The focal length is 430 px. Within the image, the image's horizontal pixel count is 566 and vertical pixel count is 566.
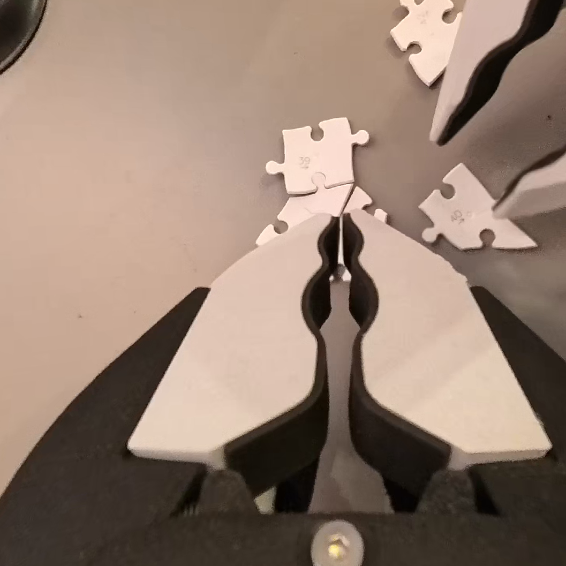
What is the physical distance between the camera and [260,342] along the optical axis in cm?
8.3

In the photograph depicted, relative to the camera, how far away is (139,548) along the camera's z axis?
54 millimetres

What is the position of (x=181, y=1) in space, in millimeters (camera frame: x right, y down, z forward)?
(-43, -124, 186)

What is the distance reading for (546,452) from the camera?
6.0 centimetres

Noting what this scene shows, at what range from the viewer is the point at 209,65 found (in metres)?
0.183

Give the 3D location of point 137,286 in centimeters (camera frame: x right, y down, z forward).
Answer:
(-5.8, 0.0, 18.9)

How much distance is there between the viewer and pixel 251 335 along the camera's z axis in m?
0.085

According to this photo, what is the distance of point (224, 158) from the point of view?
180 millimetres

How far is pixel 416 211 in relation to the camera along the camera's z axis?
0.523ft

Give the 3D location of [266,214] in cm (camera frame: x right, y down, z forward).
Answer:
(-0.5, -2.8, 17.5)

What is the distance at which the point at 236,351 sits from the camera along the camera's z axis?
0.082 meters

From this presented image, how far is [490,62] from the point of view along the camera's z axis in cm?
10.5
